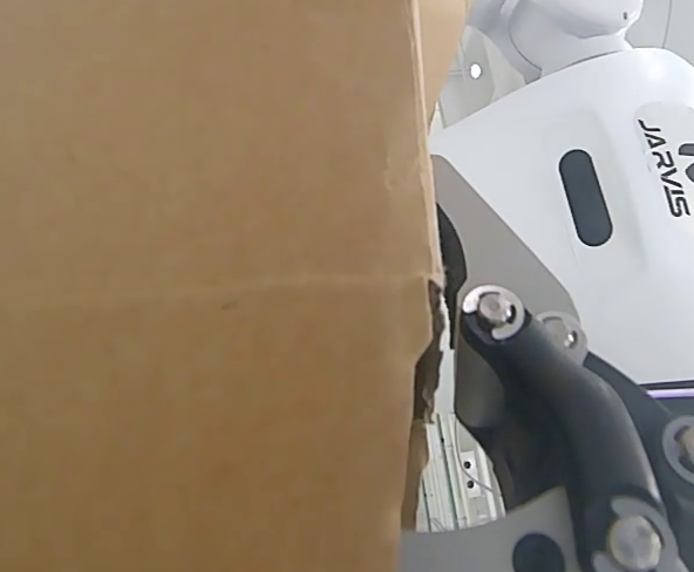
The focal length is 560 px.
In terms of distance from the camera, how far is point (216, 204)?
0.227ft

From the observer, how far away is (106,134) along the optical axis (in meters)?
0.075

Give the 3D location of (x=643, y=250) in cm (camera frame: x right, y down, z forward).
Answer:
(18.4, -1.9, 33.2)

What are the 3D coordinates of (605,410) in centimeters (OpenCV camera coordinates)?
(3.3, 1.6, 7.3)

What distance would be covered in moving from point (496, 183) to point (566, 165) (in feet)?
0.172

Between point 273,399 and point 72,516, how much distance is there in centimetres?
1.9

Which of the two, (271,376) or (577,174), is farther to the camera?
(577,174)

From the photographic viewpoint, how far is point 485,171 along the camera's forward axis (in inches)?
15.85

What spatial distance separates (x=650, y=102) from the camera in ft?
1.155

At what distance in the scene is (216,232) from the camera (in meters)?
0.067

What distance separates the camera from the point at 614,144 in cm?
34.7

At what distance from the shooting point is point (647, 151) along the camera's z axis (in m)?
0.336

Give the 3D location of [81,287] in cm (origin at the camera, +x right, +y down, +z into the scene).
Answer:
(-2.8, 0.0, 6.5)

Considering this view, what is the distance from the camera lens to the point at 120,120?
7.6 centimetres

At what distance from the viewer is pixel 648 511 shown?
63 millimetres

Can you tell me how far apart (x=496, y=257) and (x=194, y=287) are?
54mm

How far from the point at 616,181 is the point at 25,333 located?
0.357 meters

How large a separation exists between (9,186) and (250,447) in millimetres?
44

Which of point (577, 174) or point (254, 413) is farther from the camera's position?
point (577, 174)
